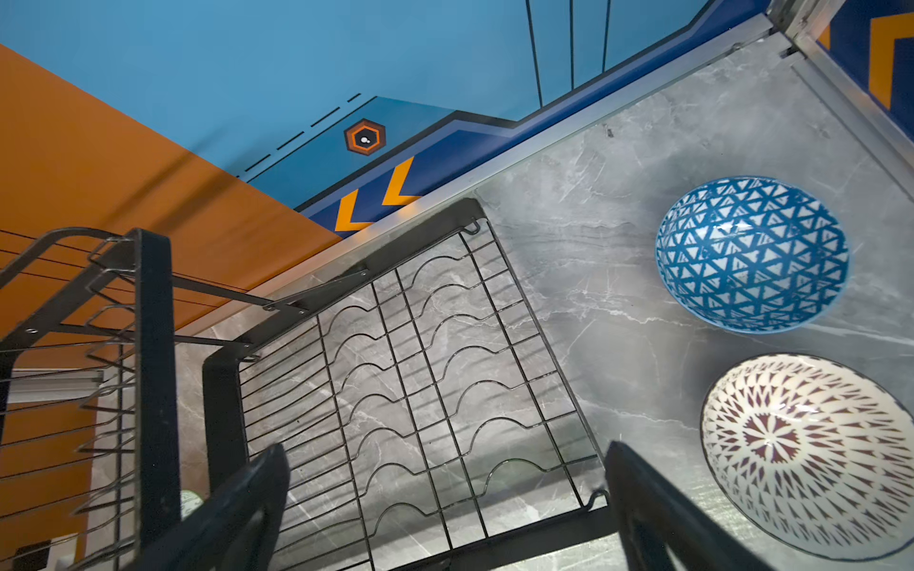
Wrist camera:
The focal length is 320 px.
to line up with the gripper, the white lattice bowl located at (807, 437) should go in the frame to the left.
For the dish rack located at (404, 385) to get to the white lattice bowl located at (807, 437), it must be dragged across the image to the right.
the depth move for the dish rack located at (404, 385) to reach the white lattice bowl located at (807, 437), relative to the camera, is closer
